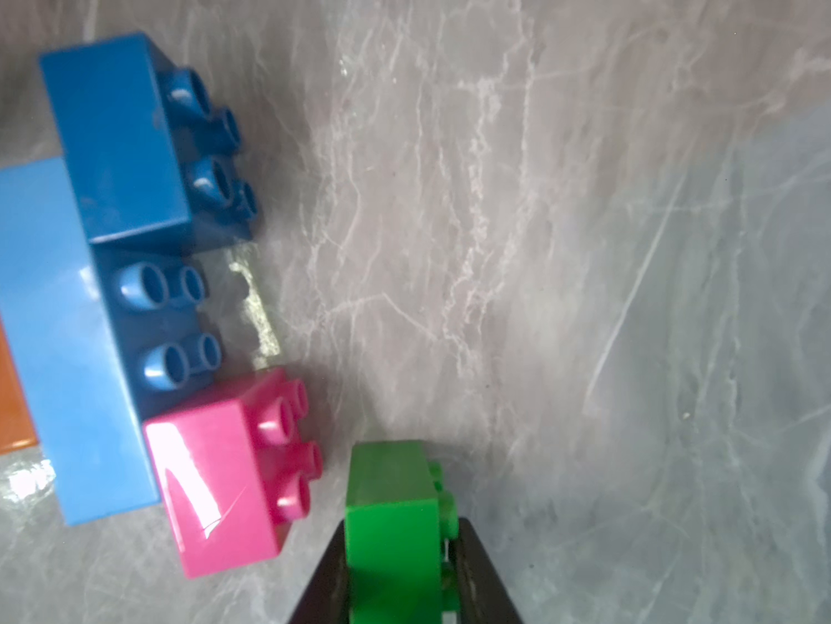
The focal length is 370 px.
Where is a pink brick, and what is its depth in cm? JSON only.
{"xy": [237, 468], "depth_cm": 7.5}
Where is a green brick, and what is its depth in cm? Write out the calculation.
Location: (400, 519)
Endpoints: (346, 552), (442, 548)
Size in pixels = sqrt((442 - 346)^2 + (552 - 548)^2) = 96 px
Real size ≈ 2.0 cm
Distance from the camera = focal length * real size / size in pixels = 370 * 2.0 / 96 = 7.7 cm
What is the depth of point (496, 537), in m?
0.11
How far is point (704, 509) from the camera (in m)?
0.11
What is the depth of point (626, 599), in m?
0.12
